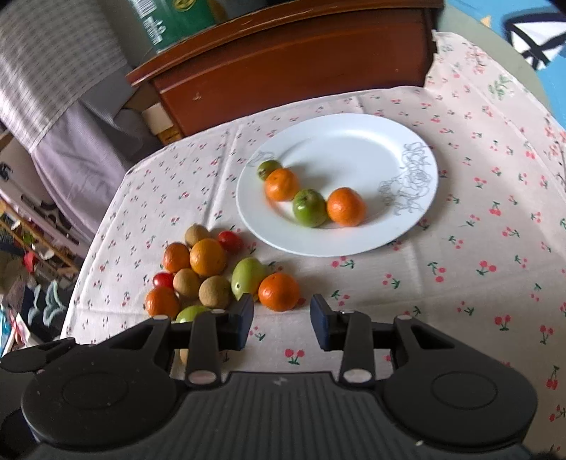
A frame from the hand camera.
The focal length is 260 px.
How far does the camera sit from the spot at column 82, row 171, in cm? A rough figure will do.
51 cm
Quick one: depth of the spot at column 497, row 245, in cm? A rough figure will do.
16 cm
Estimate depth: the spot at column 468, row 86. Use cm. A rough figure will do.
22 cm
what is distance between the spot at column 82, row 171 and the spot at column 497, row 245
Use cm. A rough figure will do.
78 cm
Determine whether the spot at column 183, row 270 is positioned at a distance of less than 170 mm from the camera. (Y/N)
N
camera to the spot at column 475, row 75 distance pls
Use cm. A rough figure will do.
19 cm
